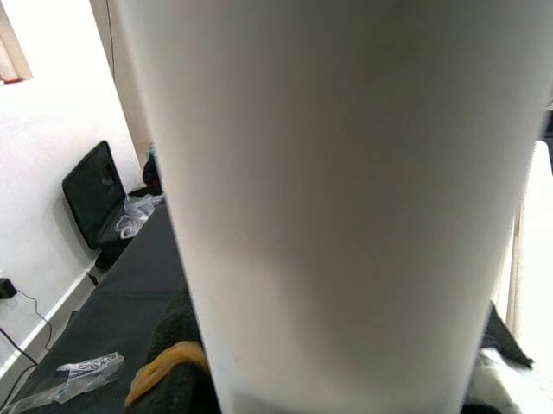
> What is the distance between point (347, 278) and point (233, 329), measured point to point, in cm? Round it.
2 cm
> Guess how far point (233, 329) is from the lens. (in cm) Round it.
Maybe 6 cm.
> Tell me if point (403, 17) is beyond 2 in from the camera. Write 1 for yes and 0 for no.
0
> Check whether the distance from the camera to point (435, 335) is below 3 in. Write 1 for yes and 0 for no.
1
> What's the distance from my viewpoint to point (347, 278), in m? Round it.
Looks like 0.05 m.
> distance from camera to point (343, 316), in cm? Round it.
Estimated at 5 cm.
